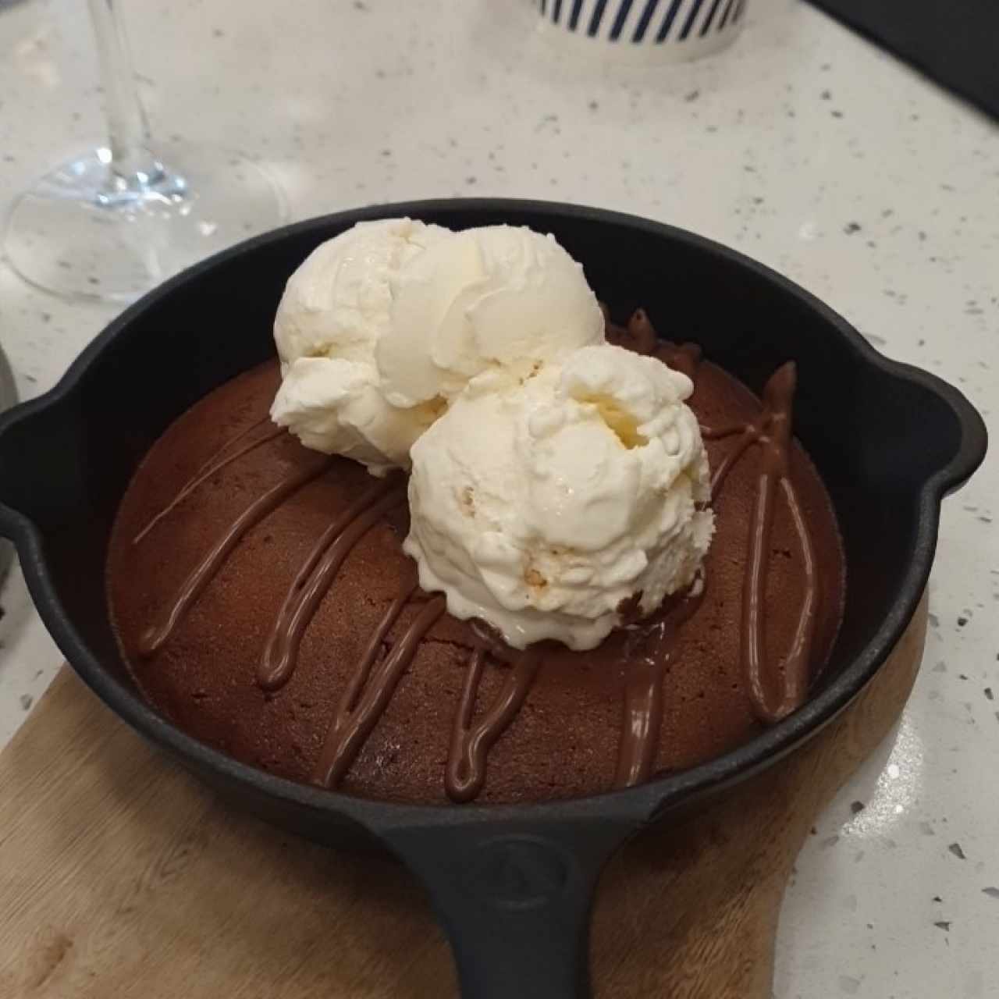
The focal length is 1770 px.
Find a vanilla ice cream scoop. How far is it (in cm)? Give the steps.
Position in the image: (560, 498)
Endpoints: (423, 581), (692, 417)
Size in pixels = √((692 - 423)² + (581 - 417)²) = 315 px
Actual size ≈ 5.6 cm
Depth = focal length · actual size / size in pixels = 1770 · 5.6 / 315 = 31.5 cm
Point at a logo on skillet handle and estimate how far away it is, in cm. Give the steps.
Position in the image: (517, 872)
Endpoints: (464, 875), (574, 866)
Size in pixels = √((574 - 464)² + (875 - 866)²) = 110 px
Actual size ≈ 1.7 cm
Depth = focal length · actual size / size in pixels = 1770 · 1.7 / 110 = 27.4 cm
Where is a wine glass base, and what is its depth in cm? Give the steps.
Position in the image: (136, 221)
Endpoints: (6, 250), (278, 189)
Size in pixels = √((278 - 6)² + (250 - 189)²) = 279 px
Actual size ≈ 7.6 cm
Depth = focal length · actual size / size in pixels = 1770 · 7.6 / 279 = 48.2 cm
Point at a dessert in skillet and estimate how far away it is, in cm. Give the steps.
Position in the image: (477, 535)
Endpoints: (117, 524), (841, 555)
Size in pixels = √((841 - 117)² + (555 - 524)²) = 725 px
Actual size ≈ 13.3 cm
Depth = focal length · actual size / size in pixels = 1770 · 13.3 / 725 = 32.5 cm
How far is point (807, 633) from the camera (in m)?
0.33
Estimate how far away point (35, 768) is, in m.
0.33
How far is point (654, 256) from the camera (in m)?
0.38
